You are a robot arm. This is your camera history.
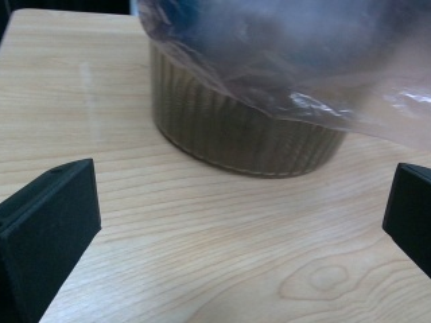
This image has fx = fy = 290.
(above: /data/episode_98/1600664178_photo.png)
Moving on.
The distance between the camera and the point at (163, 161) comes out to 21 centimetres.
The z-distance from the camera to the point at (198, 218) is 17 centimetres.
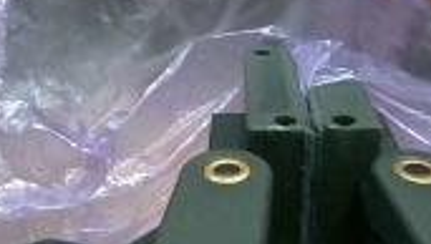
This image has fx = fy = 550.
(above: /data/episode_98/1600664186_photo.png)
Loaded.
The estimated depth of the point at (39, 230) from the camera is 13 centimetres.
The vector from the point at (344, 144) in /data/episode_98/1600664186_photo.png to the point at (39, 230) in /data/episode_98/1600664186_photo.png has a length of 8 centimetres.
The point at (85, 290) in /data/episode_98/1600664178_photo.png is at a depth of 13 centimetres.
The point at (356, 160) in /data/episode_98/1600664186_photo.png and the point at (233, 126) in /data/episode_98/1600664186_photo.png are 2 centimetres apart.
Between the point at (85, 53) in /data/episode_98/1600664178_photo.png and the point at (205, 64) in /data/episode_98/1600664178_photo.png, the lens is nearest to the point at (205, 64) in /data/episode_98/1600664178_photo.png.
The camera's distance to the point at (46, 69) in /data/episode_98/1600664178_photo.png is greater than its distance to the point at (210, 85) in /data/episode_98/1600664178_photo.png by 12 centimetres.
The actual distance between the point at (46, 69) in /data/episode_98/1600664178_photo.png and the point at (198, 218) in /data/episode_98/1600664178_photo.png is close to 23 centimetres.
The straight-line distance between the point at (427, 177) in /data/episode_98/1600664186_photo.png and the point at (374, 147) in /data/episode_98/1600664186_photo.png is 1 centimetre.
